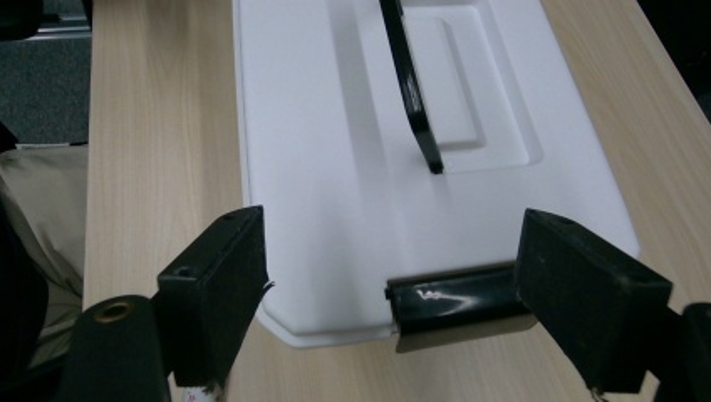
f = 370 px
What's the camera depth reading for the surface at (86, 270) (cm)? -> 27.7 centimetres.
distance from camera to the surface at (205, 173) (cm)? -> 31.3 centimetres.
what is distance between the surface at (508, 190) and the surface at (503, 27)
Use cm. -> 10.1 centimetres.
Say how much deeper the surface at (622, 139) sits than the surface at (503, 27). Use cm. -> 15.8 centimetres.
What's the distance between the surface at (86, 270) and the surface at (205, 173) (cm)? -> 11.5 centimetres.
